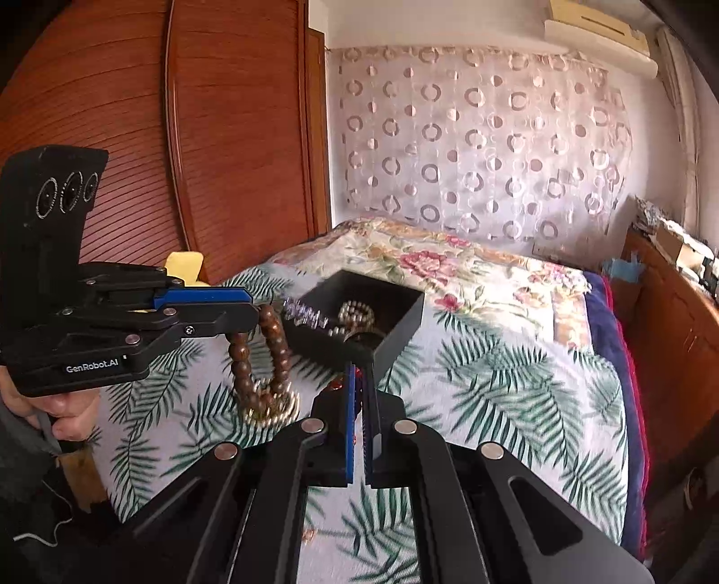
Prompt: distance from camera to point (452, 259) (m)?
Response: Approximately 1.198 m.

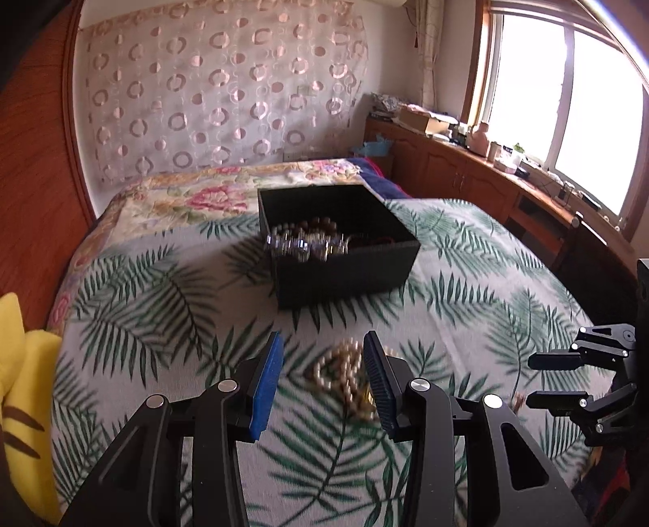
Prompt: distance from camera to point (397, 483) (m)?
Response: Approximately 0.113 m.

